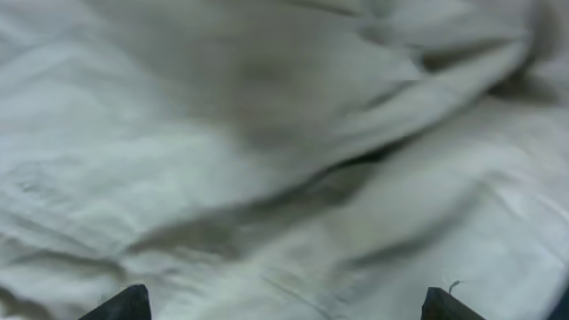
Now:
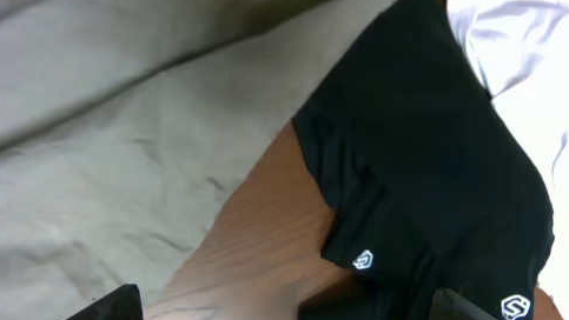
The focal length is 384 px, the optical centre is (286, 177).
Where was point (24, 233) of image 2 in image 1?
[71, 285]
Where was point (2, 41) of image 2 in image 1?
[80, 93]
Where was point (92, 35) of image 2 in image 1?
[165, 96]
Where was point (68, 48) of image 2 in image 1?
[142, 106]
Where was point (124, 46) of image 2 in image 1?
[194, 109]
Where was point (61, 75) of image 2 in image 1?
[131, 131]
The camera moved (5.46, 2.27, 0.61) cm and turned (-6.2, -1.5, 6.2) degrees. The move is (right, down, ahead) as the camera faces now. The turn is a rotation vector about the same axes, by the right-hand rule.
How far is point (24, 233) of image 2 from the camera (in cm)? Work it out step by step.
Same point in image 1: (71, 285)
Lens distortion: small
With the camera's turn undone = (71, 285) rotated by (6.2, 1.5, -6.2) degrees = (100, 261)
Disparity in x = 100 - 24 = 76 px
Pixels from centre = 100 - 286 = -186 px
Depth = (focal length * move right - pixels from centre * move ahead) / disparity = (384 * 5.46 - (-186) * 0.61) / 76 = (2096.64 - (-113.46)) / 76 = 2210.1 / 76 = 29.1 cm
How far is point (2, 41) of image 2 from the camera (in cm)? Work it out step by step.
Same point in image 1: (80, 93)
Lens distortion: small
With the camera's turn undone = (80, 93) rotated by (6.2, 1.5, -6.2) degrees = (77, 73)
Disparity in x = 77 - 2 = 75 px
Pixels from centre = 77 - 286 = -209 px
Depth = (focal length * move right - pixels from centre * move ahead) / disparity = (384 * 5.46 - (-209) * 0.61) / 75 = (2096.64 - (-127.49)) / 75 = 2224.13 / 75 = 29.7 cm
